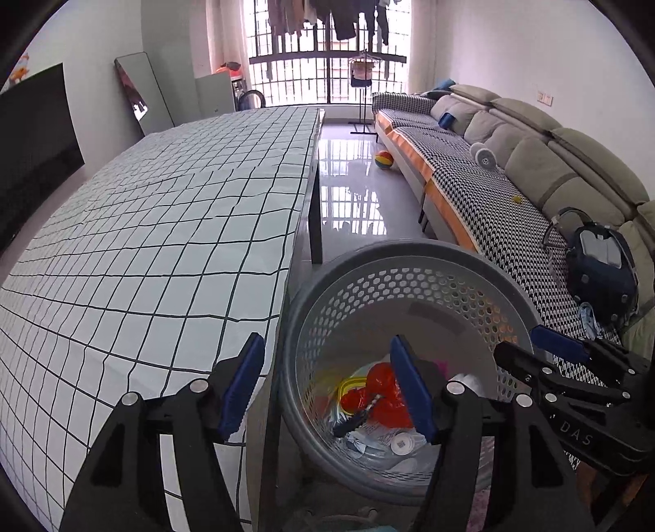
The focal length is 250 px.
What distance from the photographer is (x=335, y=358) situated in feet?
1.089

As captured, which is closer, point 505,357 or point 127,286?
point 505,357

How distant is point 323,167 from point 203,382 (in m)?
2.273

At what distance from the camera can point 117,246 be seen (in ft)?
0.830

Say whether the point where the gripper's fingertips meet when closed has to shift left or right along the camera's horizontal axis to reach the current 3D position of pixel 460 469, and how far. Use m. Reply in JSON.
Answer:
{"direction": "right", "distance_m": 0.033}

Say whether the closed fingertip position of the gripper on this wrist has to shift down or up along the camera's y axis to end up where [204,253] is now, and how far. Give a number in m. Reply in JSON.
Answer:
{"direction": "up", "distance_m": 0.056}

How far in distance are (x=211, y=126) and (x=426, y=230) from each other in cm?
128.1

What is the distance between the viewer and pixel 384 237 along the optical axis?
1.428 m

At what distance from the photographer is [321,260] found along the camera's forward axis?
49.62 inches

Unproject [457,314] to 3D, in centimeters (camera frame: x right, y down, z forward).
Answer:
(17.4, 5.5, 30.2)

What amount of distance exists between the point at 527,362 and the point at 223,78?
2.473 meters

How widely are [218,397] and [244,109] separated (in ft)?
11.535

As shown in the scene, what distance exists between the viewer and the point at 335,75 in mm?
2874

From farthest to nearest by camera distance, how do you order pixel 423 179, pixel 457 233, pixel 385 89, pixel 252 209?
1. pixel 385 89
2. pixel 423 179
3. pixel 457 233
4. pixel 252 209

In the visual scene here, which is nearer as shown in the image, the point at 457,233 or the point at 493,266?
the point at 493,266

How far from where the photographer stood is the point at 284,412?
0.530ft

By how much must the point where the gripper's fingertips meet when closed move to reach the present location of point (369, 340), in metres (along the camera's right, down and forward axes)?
(0.064, 0.067, 0.239)

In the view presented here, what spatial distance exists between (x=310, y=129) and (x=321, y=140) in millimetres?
2464

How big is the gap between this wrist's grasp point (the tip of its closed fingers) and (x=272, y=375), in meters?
0.050

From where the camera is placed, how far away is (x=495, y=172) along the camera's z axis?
111.4 cm

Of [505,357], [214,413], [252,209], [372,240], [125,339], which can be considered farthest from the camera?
[372,240]

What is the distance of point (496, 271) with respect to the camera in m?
0.231

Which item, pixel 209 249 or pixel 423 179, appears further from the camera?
pixel 423 179

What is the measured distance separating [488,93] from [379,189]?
4.589 feet

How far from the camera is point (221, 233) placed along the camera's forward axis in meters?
0.256

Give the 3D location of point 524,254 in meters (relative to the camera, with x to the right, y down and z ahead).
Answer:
(0.646, -0.063, 0.638)

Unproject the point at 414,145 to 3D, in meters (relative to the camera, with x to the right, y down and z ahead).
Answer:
(0.524, -0.779, 1.318)
